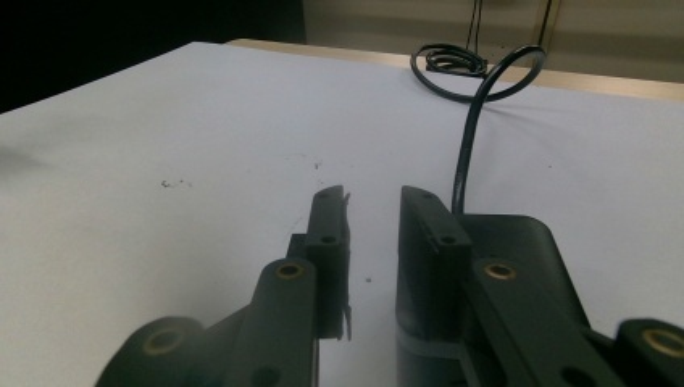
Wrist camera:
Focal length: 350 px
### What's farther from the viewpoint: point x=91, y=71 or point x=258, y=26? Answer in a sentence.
Point x=258, y=26 is the farther one.

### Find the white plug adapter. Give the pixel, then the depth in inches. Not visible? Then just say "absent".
absent

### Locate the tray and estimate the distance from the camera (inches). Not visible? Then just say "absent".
absent

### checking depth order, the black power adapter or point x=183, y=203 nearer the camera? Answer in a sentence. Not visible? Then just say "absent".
It looks like the black power adapter is nearer.

